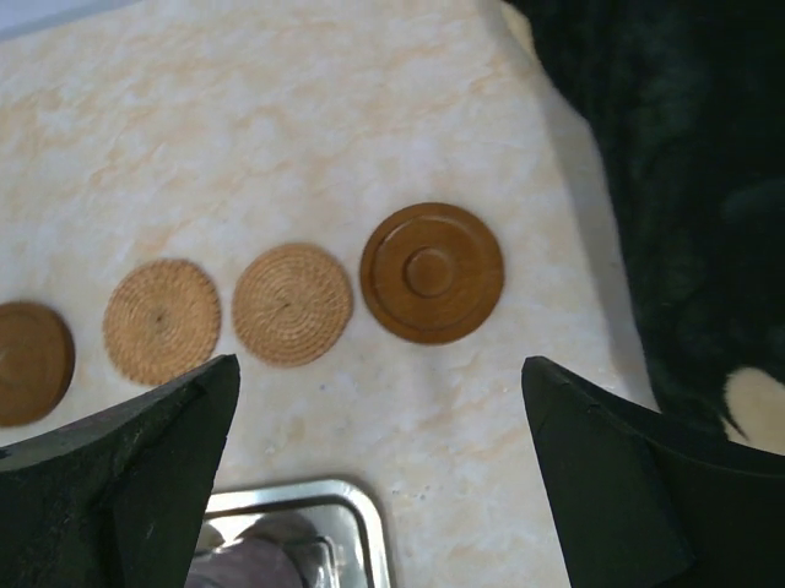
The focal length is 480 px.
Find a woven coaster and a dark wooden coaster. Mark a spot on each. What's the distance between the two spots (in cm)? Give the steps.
Woven coaster: at (292, 294), depth: about 38.1 cm
Dark wooden coaster: at (432, 268), depth: about 36.5 cm
Gap in the image plane: about 11.1 cm
Depth gap = 38.1 - 36.5 = 1.6 cm
Total distance = sqrt(gap in the image plane^2 + depth gap^2) = sqrt(11.1^2 + 1.6^2) = 11.2 cm
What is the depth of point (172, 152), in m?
0.427
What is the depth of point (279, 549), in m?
0.347
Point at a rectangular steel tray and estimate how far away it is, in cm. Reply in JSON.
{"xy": [347, 545], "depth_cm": 34.6}
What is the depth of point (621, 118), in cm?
27.4
